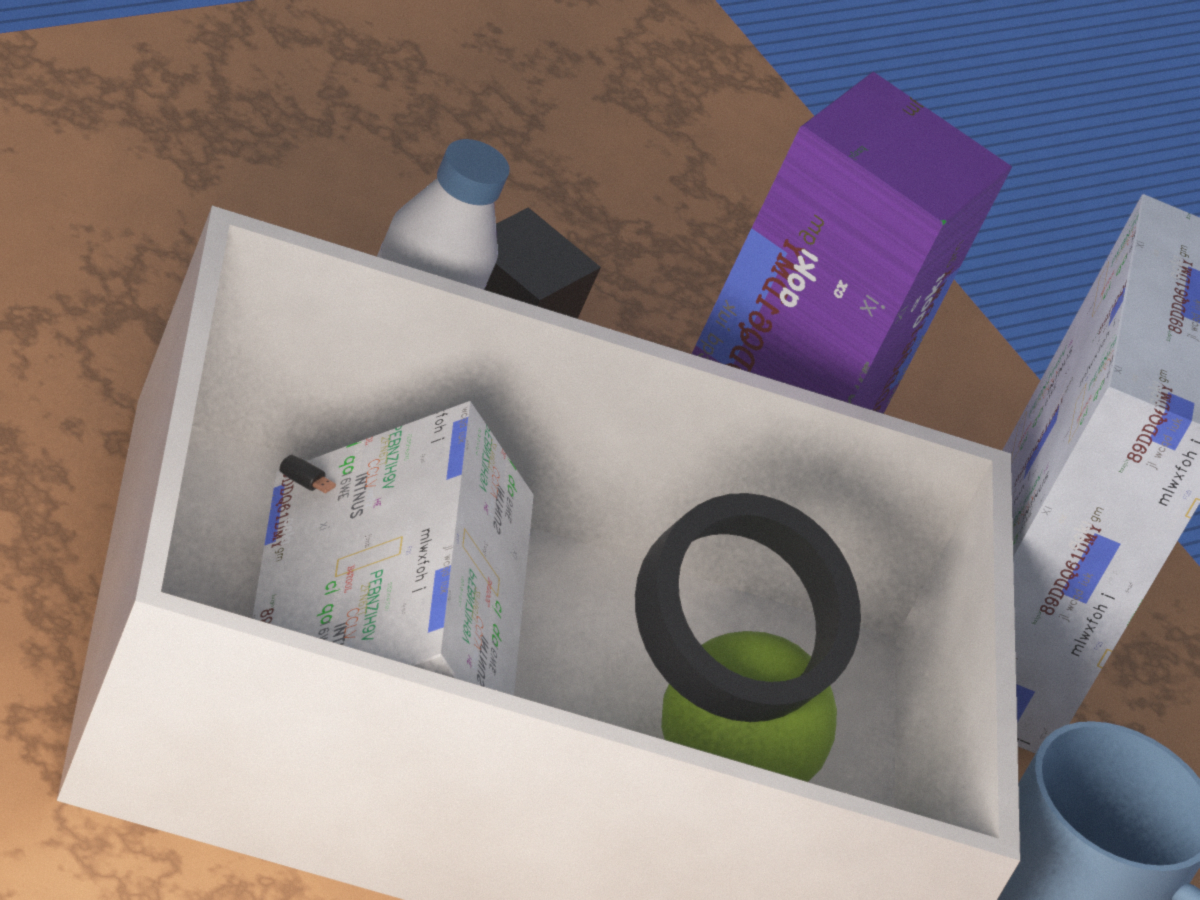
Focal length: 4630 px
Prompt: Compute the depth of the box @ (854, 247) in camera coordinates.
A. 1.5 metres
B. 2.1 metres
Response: B. 2.1 metres

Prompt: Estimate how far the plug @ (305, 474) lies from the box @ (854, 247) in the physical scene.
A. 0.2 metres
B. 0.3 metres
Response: B. 0.3 metres

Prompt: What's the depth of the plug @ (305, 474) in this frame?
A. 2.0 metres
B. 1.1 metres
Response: A. 2.0 metres

